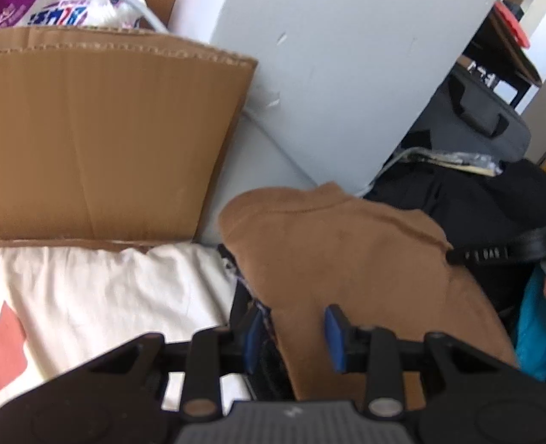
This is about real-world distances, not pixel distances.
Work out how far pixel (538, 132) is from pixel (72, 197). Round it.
approximately 224 centimeters
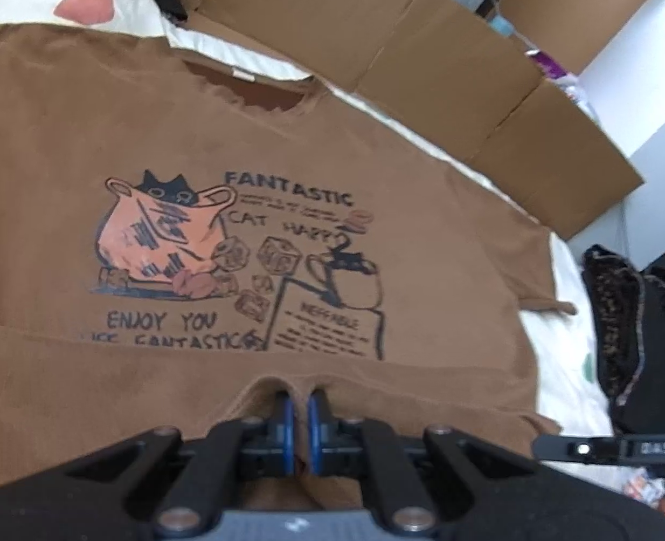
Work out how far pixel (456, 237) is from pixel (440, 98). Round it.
approximately 25 centimeters
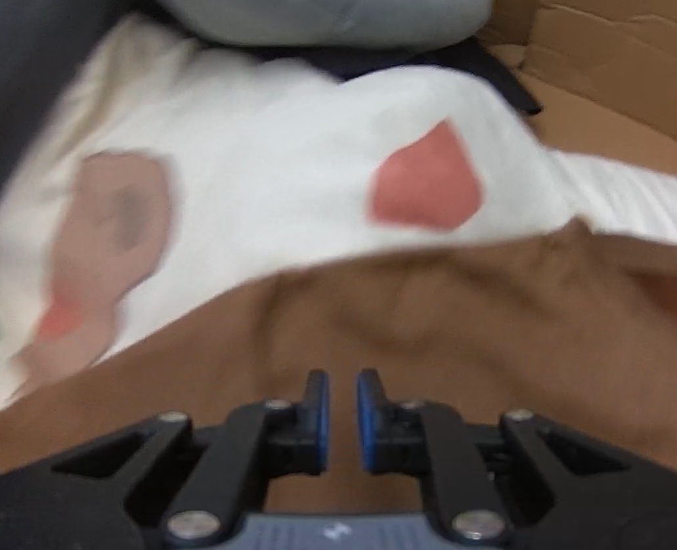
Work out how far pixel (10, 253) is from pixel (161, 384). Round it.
approximately 13 centimeters
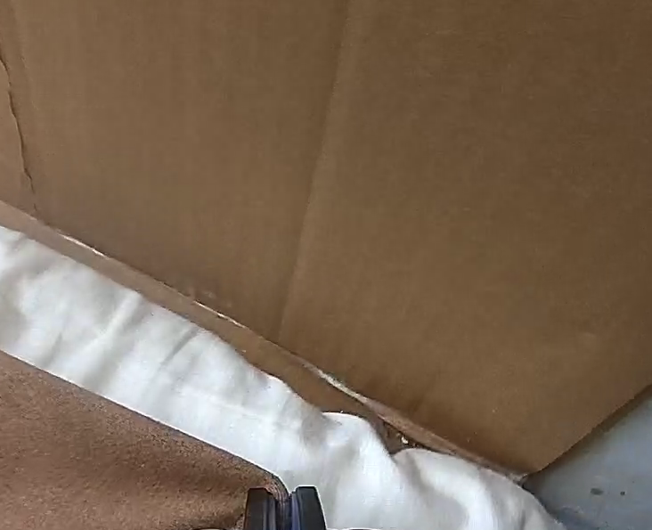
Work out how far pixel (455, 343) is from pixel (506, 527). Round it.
approximately 6 centimeters
